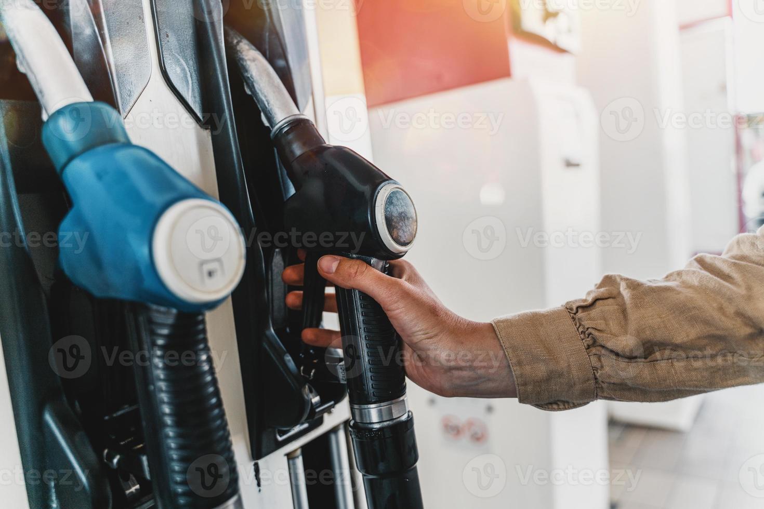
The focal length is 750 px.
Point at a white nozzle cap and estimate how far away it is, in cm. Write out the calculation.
Location: (198, 250)
Opposite edges: (185, 200), (211, 302)
Size in pixels = √((211 - 185)² + (302 - 200)²) = 105 px
Real size ≈ 6.1 cm
Depth = focal length × real size / size in pixels = 750 × 6.1 / 105 = 43.6 cm
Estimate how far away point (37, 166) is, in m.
0.526
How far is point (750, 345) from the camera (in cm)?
76.4
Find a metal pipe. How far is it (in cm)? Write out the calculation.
Location: (262, 81)
Opposite edges: (227, 27), (286, 120)
Size in pixels = √((286 - 227)² + (120 - 27)²) = 110 px
Real size ≈ 9.2 cm
Depth = focal length × real size / size in pixels = 750 × 9.2 / 110 = 62.7 cm
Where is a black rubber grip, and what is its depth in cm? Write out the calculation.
Location: (369, 346)
Opposite edges: (354, 256), (380, 401)
Size in pixels = √((380 - 354)² + (401 - 256)²) = 147 px
Real size ≈ 12.2 cm
Depth = focal length × real size / size in pixels = 750 × 12.2 / 147 = 62.2 cm
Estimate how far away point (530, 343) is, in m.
0.758
